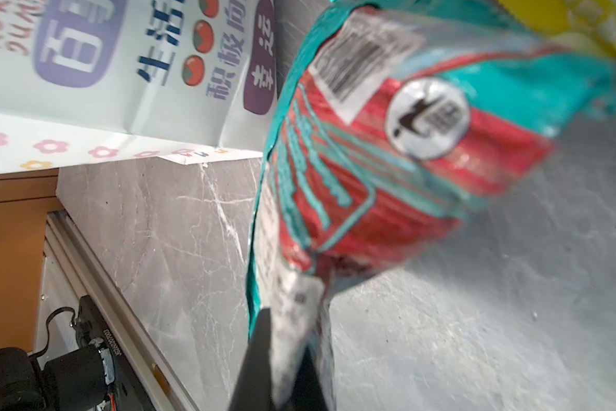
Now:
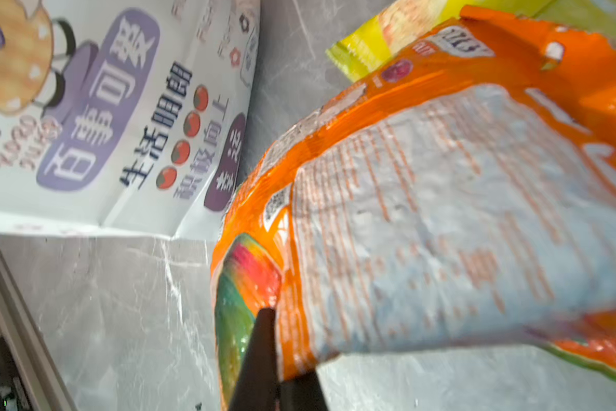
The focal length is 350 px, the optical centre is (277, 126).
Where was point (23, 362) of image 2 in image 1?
[109, 315]
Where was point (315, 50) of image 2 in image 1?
out of view
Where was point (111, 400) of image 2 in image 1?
[190, 341]
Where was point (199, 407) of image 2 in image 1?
hidden
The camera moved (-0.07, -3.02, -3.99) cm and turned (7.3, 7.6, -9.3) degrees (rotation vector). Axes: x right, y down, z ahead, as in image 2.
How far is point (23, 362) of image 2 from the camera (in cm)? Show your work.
Same point in image 1: (109, 315)
Lens distortion: small, but non-square pixels can throw off triangulation
Depth ~ 42.1 cm
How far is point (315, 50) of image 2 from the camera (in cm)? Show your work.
Same point in image 1: out of view, so can't triangulate
Depth ~ 27.7 cm
